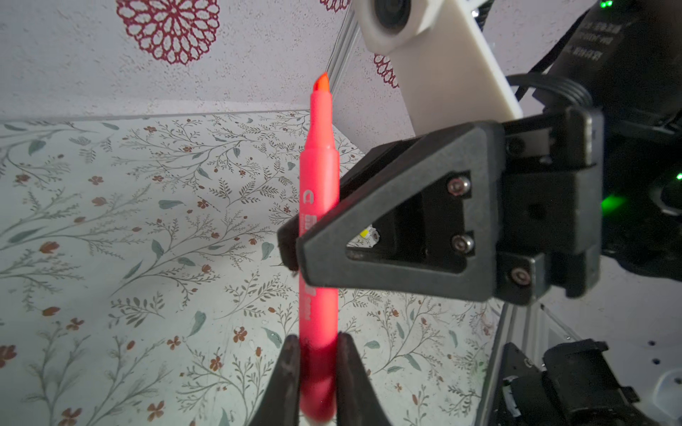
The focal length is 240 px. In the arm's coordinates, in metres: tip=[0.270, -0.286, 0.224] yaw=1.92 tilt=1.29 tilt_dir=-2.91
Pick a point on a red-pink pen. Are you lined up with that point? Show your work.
Red-pink pen: pixel (318, 206)
Going straight down, the gripper lands at: (319, 348)
Offset right in the image ≈ -0.017 m
Offset up in the image ≈ 0.031 m
Image right, in the arm's axes = (cos(yaw), sin(yaw)) = (cos(1.92), sin(1.92)) = (-0.342, 0.940)
Image up, in the arm's axes = (-sin(yaw), cos(yaw)) = (-0.940, -0.342)
Move = offset right · image right + offset up · image up = -0.017 · (-0.342, 0.940) + 0.031 · (-0.940, -0.342) = (-0.023, -0.027) m
Target = tip + move = (0.270, -0.286) + (-0.023, -0.027) = (0.247, -0.313) m
Length of the move = √((-0.023)² + (-0.027)²) = 0.035 m
Lined up (within 0.02 m)? 0.035 ≥ 0.02, so no
